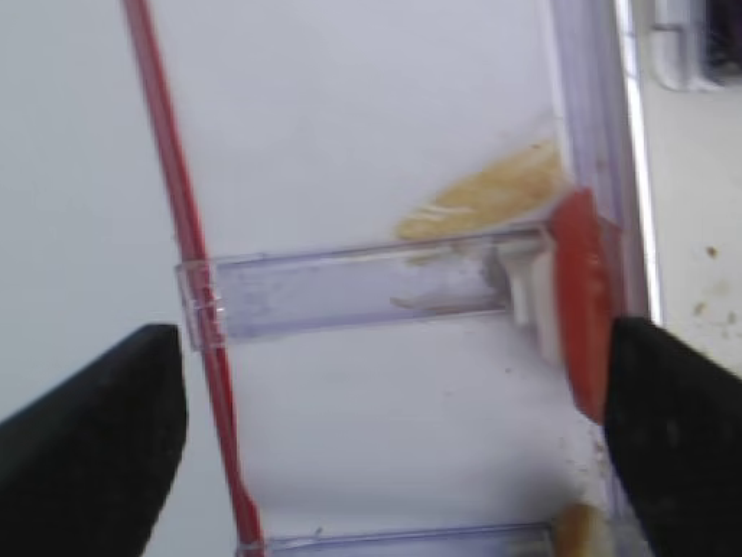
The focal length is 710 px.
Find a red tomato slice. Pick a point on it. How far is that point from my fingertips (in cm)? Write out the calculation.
Where the fingertips would meet: at (397, 371), depth ≈ 12.1 cm
Red tomato slice: at (581, 269), depth ≈ 23.3 cm
Ahead = object depth - fingertip depth = 23.3 - 12.1 = 11.2 cm
Right of the fingertips ≈ 6.1 cm
Down from the fingertips ≈ -0.8 cm
Straight-line distance = √(ahead² + right² + down²) = √(11.2² + 6.1² + (-0.8)²) = 12.8 cm
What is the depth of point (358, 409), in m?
0.313
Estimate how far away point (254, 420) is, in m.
0.318
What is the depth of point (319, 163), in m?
0.292
